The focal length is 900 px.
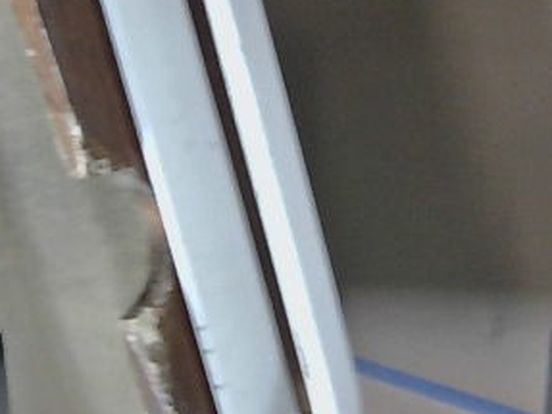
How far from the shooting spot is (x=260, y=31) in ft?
0.686

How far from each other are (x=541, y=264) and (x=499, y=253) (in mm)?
18

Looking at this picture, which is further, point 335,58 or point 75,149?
point 335,58

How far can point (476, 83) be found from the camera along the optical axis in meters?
0.360

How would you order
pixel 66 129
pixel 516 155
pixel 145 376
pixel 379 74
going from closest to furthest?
pixel 66 129 < pixel 145 376 < pixel 516 155 < pixel 379 74

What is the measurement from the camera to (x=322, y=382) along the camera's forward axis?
0.225m

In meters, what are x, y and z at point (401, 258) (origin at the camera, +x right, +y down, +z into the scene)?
(0.057, 0.023, 0.423)

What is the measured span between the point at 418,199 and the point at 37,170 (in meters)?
0.167

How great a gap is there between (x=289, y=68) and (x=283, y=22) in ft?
0.072

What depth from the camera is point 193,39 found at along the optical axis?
22.6 cm

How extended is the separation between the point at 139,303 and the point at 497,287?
0.212 meters

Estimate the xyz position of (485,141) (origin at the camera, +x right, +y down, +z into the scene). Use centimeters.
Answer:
(8.4, -2.7, 36.9)

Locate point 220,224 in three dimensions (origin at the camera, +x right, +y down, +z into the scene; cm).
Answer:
(-1.4, 0.4, 23.2)

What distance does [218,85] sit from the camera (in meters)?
0.233

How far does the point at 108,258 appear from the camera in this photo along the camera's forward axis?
0.328 meters

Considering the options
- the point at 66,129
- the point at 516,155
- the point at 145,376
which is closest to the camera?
the point at 66,129

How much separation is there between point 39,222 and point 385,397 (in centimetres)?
21.1

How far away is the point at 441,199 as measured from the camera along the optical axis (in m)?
0.394

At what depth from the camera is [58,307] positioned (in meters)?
0.358

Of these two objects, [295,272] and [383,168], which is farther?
[383,168]

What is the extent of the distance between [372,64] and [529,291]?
11.5 centimetres

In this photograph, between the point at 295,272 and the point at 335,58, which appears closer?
the point at 295,272

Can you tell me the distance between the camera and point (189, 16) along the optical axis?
0.225m
